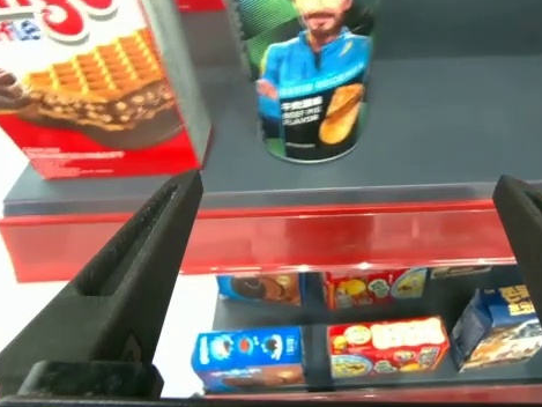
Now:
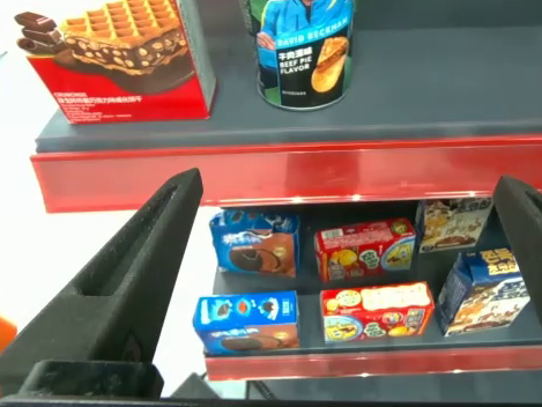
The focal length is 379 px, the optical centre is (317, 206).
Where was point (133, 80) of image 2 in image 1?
[112, 135]
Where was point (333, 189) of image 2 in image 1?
[342, 256]
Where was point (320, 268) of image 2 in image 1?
[327, 297]
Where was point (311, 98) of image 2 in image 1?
[319, 150]
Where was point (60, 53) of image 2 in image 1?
[25, 108]
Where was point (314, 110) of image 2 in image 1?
[323, 163]
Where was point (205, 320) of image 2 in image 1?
[204, 360]
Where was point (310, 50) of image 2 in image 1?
[319, 100]
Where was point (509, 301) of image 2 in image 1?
[530, 339]
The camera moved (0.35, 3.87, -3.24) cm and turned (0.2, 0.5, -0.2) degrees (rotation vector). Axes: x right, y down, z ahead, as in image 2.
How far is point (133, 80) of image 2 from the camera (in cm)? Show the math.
Same point in image 1: (112, 135)
Lens distortion: small
Corrected for the turn = (112, 135) rotated by (-0.2, -0.5, 0.2) degrees = (108, 135)
Shift in y = 135 - 80 = 55 px
Pixels from centre = 135 - 206 = -71 px
Depth = (focal length * move down - pixels from centre * move ahead) / shift = (379 * 3.87 - (-71) * (-3.24)) / 55 = (1466.73 - 230.04) / 55 = 1236.69 / 55 = 22.5 cm
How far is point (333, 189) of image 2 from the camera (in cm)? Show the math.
Same point in image 1: (342, 256)
Lens distortion: small
Corrected for the turn = (342, 256) rotated by (-0.2, -0.5, 0.2) degrees = (339, 257)
Shift in y = 257 - 189 = 68 px
Pixels from centre = 257 - 206 = 51 px
Depth = (focal length * move down - pixels from centre * move ahead) / shift = (379 * 3.87 - 51 * (-3.24)) / 68 = (1466.73 - (-165.24)) / 68 = 1631.97 / 68 = 24.0 cm
